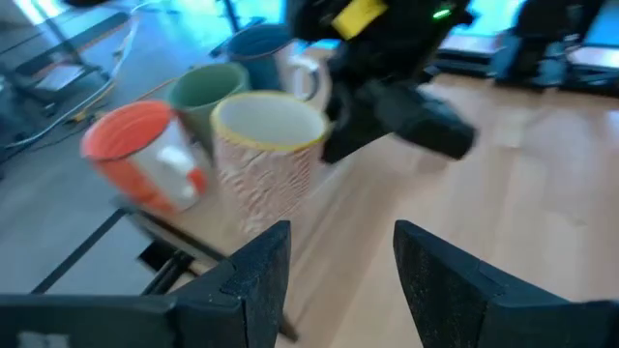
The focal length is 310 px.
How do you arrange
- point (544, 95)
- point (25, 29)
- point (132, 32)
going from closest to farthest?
point (544, 95), point (25, 29), point (132, 32)

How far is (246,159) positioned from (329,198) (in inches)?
12.85

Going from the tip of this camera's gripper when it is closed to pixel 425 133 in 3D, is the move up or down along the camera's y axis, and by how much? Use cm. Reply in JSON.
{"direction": "up", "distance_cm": 4.3}

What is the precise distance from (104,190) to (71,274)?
617 millimetres

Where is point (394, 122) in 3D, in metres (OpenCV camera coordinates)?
(0.047, -0.032, 0.180)

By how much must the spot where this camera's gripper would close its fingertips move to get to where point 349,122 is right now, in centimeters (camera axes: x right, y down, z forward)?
(1.8, -6.1, 12.9)

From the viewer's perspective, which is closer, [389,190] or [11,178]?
[389,190]

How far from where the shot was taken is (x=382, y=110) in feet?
0.634

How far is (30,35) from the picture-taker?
2927 mm

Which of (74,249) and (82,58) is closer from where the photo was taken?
(74,249)

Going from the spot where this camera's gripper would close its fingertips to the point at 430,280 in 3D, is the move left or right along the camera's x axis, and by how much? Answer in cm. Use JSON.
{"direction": "right", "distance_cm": 2.0}

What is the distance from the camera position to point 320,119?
220 mm

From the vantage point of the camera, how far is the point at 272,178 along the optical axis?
21.5cm

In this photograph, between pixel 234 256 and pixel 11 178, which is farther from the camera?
pixel 11 178

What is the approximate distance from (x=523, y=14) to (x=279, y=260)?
0.665 m

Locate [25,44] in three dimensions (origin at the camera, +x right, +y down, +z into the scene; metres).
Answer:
(-2.633, -1.216, 2.851)

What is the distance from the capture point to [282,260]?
0.289ft

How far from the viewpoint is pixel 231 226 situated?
12.84 inches

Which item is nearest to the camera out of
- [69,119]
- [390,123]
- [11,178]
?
[390,123]

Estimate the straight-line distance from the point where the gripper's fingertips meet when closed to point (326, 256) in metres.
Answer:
0.357

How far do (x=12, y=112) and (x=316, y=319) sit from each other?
3.379 metres

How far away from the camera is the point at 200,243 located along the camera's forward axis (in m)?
0.317

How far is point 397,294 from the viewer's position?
40.4 cm

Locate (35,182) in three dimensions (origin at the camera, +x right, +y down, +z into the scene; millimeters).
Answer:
(-1959, 35, 2189)

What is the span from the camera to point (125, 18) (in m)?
3.821

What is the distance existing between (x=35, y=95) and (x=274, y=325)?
11.897ft

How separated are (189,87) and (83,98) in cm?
316.5
